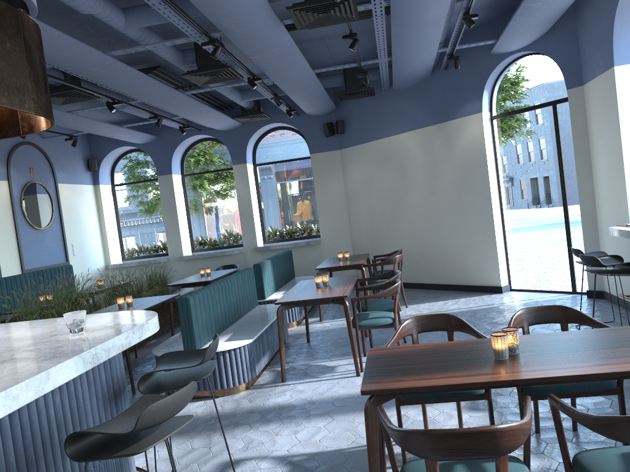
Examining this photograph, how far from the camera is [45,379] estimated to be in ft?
6.63

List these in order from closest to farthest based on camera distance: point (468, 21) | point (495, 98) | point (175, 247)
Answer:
point (468, 21) < point (495, 98) < point (175, 247)

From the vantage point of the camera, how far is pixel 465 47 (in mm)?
7307

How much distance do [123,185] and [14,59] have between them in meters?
9.71

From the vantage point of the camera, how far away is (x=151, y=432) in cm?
212

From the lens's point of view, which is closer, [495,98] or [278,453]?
[278,453]

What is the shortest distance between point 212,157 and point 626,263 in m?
8.54

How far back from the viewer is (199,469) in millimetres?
3521

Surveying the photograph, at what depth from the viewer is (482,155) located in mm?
8046

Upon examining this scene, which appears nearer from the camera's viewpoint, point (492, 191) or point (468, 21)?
point (468, 21)

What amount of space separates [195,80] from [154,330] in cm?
475

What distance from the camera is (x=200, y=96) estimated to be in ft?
32.8

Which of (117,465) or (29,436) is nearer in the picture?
(29,436)

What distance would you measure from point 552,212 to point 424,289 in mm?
2580

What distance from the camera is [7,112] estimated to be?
3121 mm

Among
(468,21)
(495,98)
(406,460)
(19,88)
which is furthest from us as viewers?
(495,98)

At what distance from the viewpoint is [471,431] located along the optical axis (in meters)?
1.78

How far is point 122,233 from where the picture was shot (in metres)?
12.0

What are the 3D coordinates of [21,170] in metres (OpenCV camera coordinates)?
(-4.97, -1.11, 9.23)

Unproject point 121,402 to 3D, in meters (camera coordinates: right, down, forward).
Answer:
(-1.05, 0.90, 2.95)

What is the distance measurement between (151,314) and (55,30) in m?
3.26

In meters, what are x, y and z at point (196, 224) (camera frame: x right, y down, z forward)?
(-2.54, -0.26, 11.69)

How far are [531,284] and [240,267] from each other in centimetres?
564
